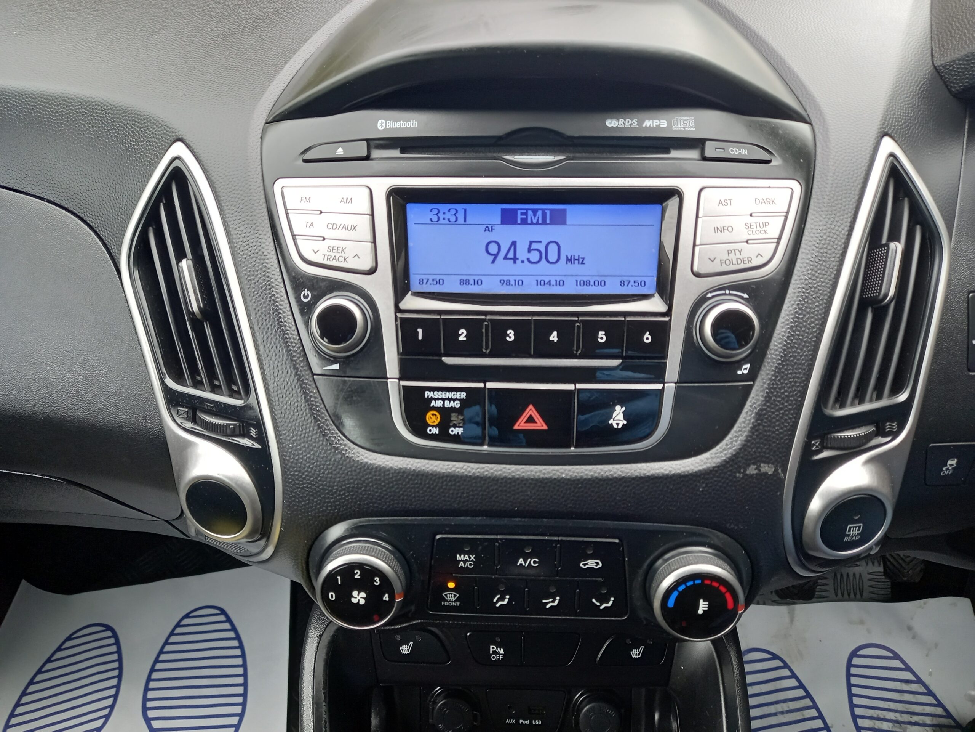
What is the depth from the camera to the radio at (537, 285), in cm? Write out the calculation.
Opposite edges: (268, 204), (808, 204)
Real span parallel to the image plane ≈ 27.7 cm
Apparent span = 808 - 268 = 540 px
Focal length ≈ 700 px
Depth = focal length × real span / apparent span = 700 × 27.7 / 540 = 35.9 cm
